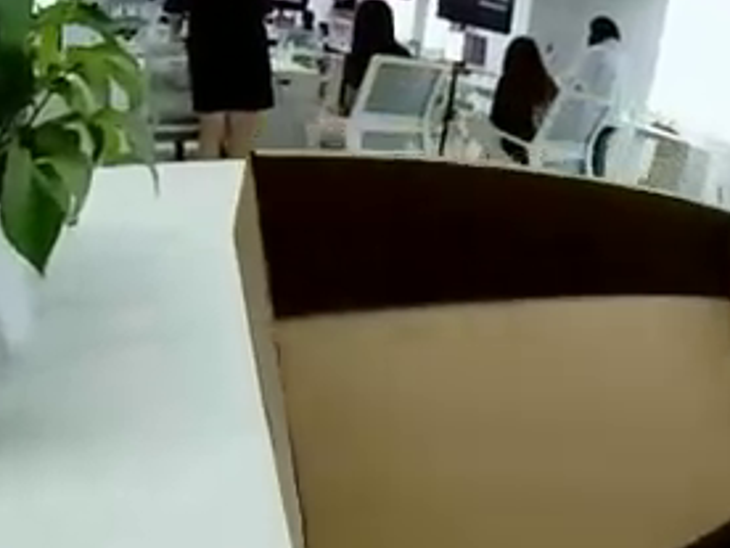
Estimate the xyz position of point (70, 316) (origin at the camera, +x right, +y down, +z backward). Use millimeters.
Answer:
(-261, 29, -448)

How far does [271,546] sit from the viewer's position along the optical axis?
0.880ft

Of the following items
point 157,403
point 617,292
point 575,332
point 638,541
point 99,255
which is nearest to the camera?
point 638,541

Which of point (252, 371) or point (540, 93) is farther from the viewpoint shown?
point (540, 93)

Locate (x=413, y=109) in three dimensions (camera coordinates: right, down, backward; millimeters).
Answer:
(244, -814, -2678)

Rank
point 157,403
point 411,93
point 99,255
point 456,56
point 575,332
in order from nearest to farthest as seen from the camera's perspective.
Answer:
point 575,332
point 157,403
point 99,255
point 411,93
point 456,56

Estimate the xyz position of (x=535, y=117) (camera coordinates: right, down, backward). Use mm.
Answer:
(922, -875, -2884)

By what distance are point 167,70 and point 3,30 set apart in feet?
9.170

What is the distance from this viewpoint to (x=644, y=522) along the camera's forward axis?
0.636 ft

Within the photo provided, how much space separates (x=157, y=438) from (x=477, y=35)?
415.6cm

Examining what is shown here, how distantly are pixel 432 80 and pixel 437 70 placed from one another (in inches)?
2.37

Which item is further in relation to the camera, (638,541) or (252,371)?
(252,371)

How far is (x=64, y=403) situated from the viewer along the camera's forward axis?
1.130ft

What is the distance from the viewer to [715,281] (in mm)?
293

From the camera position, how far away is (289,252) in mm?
201

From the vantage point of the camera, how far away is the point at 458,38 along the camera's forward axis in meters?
3.905

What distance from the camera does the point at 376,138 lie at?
2.676m

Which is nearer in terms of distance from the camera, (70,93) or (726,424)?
(726,424)

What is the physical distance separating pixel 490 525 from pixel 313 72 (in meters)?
3.217

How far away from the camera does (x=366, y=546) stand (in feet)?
0.535

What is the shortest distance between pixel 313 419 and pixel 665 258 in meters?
0.207

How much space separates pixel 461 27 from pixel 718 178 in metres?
2.675

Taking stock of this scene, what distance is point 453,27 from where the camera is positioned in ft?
12.553
